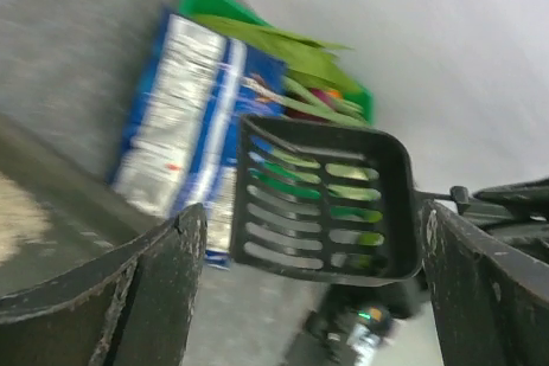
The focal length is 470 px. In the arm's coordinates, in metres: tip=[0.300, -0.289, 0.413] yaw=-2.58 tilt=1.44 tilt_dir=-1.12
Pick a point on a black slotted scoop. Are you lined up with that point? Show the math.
Black slotted scoop: pixel (326, 213)
Where the gripper would land if lowered straight down: (32, 352)
Offset right in the picture ≈ 0.080 m
Offset up in the picture ≈ 0.051 m
Picture right, in the arm's axes = (cos(yaw), sin(yaw)) = (cos(-2.58), sin(-2.58)) = (-0.846, -0.533)
Picture up, in the arm's axes = (-sin(yaw), cos(yaw)) = (0.533, -0.846)
Move = offset right * picture right + offset up * picture up = 0.080 * (-0.846, -0.533) + 0.051 * (0.533, -0.846) = (-0.040, -0.086) m
New position = tip + move = (0.300, -0.289) + (-0.040, -0.086) = (0.260, -0.375) m
Length of the move = sqrt((-0.040)^2 + (-0.086)^2) = 0.095 m
Lined up (within 0.02 m)? 0.095 >= 0.02, so no
